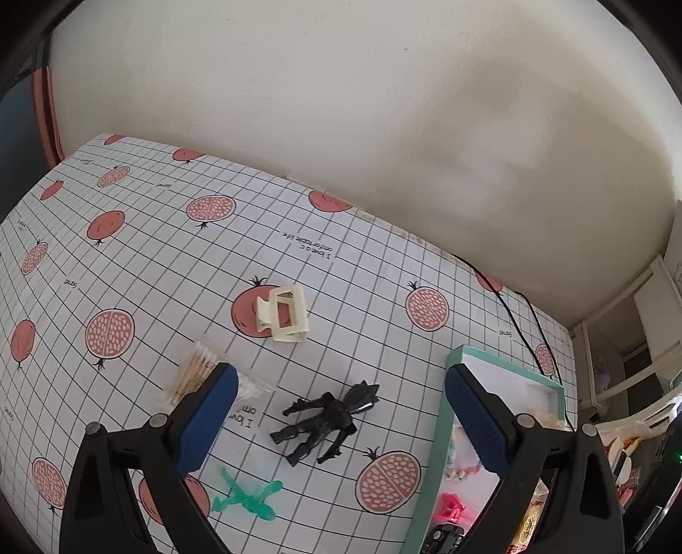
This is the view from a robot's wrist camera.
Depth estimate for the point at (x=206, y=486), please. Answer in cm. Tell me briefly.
Depth: 15.6 cm.
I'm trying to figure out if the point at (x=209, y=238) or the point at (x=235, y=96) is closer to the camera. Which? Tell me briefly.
The point at (x=209, y=238), it seems.
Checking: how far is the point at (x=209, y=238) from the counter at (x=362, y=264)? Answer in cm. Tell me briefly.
19.7 cm or so.
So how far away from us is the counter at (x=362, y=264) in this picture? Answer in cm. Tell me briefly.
The camera is 33.2 cm from the counter at (x=362, y=264).
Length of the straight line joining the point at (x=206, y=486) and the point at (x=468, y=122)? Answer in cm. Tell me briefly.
Close to 52.9 cm.
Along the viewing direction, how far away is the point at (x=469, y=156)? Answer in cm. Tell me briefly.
It's 32.9 cm away.
